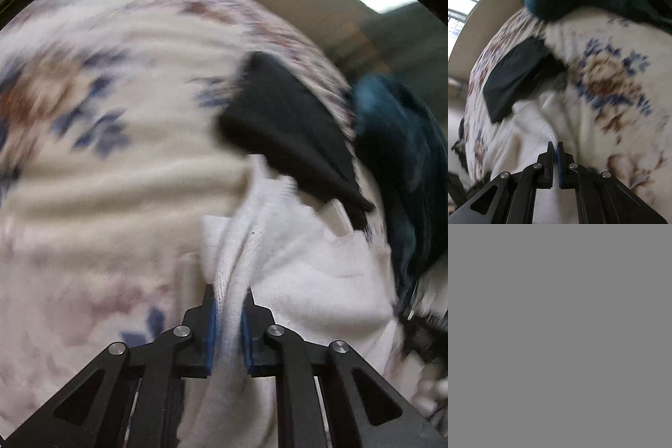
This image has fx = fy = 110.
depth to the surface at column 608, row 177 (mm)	65
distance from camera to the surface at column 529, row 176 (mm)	66
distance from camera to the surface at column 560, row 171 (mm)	77
